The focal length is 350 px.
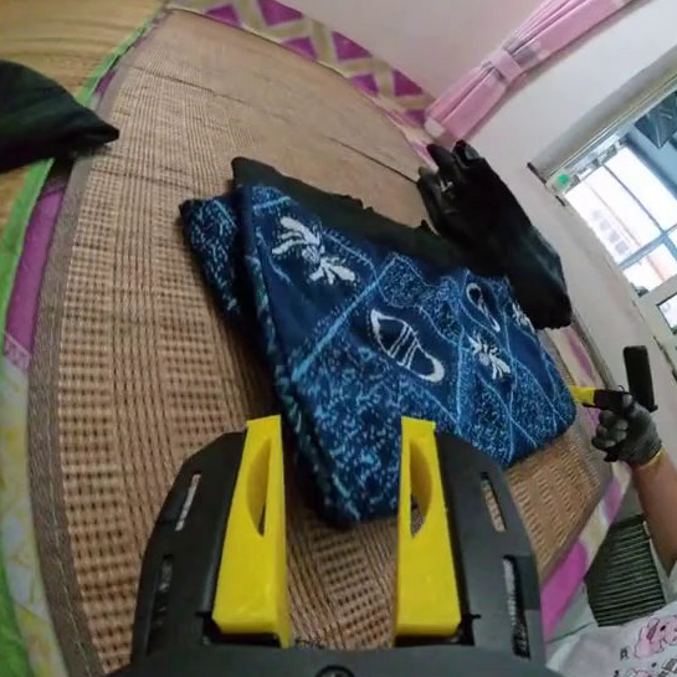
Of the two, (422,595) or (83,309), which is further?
(83,309)

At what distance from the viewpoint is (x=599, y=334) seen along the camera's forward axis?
110.0cm

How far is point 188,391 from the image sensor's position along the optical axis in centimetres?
18.5

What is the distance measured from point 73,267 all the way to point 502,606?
0.844 feet

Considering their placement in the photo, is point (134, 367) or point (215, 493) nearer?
point (215, 493)

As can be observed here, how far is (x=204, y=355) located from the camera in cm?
20.5

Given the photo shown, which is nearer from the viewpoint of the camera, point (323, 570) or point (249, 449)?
point (249, 449)

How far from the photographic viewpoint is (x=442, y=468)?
91mm

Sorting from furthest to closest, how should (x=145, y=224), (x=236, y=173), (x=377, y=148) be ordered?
(x=377, y=148), (x=236, y=173), (x=145, y=224)

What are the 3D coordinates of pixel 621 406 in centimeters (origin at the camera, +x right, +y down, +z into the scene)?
(43.2, 8.2, 42.5)

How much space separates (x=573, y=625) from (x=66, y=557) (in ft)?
2.458

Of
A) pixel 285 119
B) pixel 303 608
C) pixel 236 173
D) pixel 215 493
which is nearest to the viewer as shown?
pixel 215 493

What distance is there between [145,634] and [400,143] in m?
1.179

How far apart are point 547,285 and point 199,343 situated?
2.147 ft

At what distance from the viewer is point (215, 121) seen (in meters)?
0.414

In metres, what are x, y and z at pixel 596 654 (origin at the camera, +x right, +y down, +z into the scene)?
(0.380, 0.425, 0.277)

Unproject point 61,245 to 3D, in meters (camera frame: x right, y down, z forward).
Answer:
(-0.176, -0.069, 0.186)

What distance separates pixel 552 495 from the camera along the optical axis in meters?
0.366

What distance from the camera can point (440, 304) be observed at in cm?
36.2

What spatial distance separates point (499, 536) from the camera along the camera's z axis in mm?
68

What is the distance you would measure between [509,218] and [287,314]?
518mm

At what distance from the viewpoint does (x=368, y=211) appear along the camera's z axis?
1.482 ft

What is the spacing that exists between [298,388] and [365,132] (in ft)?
2.812
